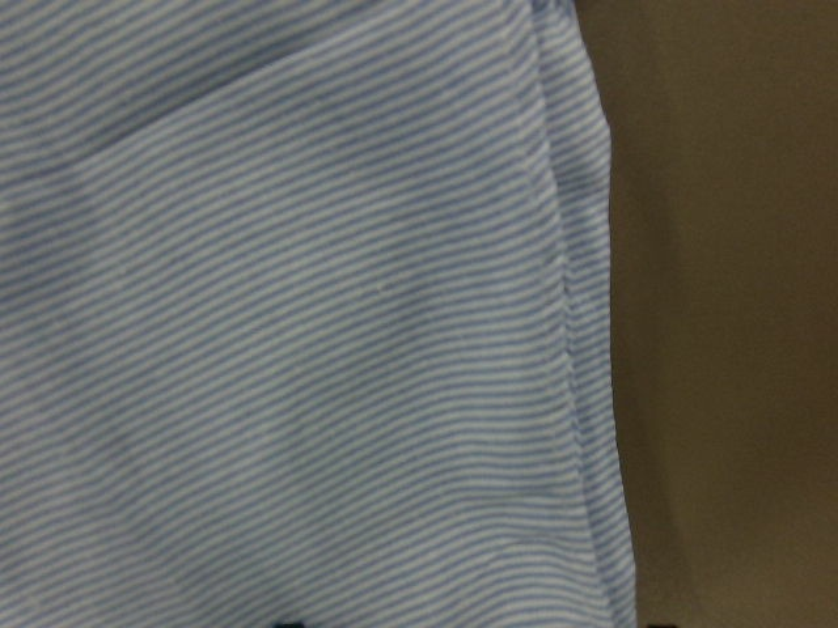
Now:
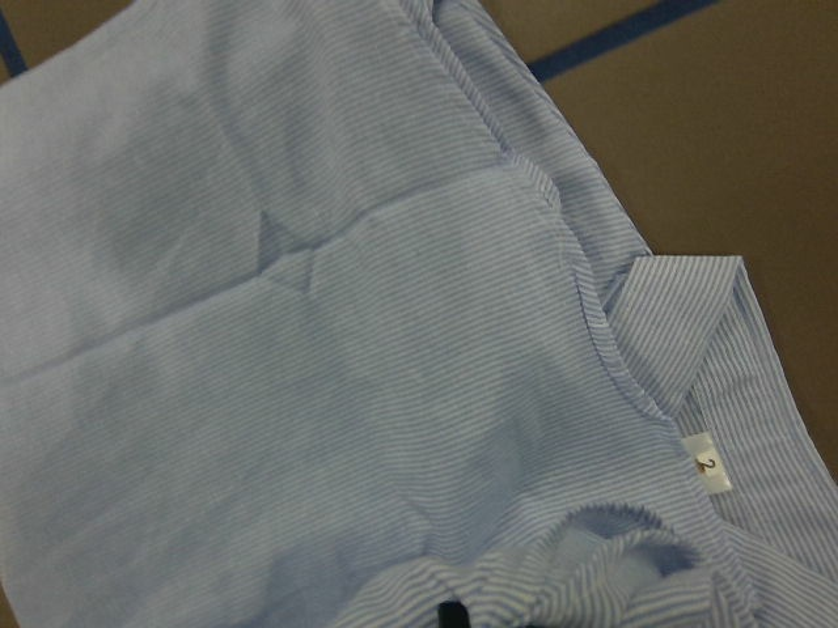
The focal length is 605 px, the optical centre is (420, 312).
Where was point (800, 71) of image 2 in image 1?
out of view
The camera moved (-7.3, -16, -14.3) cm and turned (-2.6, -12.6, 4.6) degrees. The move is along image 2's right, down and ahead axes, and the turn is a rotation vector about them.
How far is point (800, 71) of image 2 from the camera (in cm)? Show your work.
Match in image 1: out of view, so can't triangulate
Depth ≈ 24.6 cm
